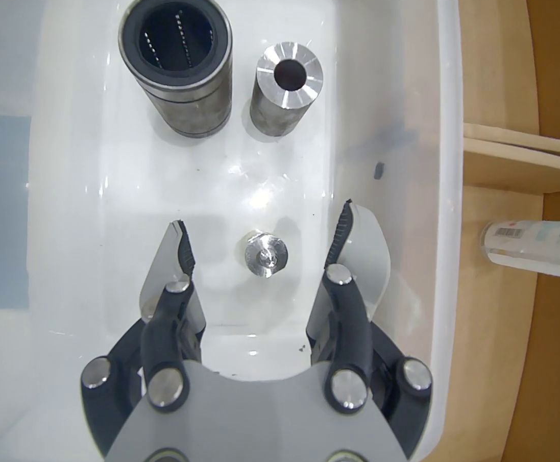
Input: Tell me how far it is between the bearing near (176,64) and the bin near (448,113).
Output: 15.3 cm
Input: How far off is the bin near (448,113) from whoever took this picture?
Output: 9.8 cm
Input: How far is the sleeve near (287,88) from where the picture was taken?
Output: 14.1 cm
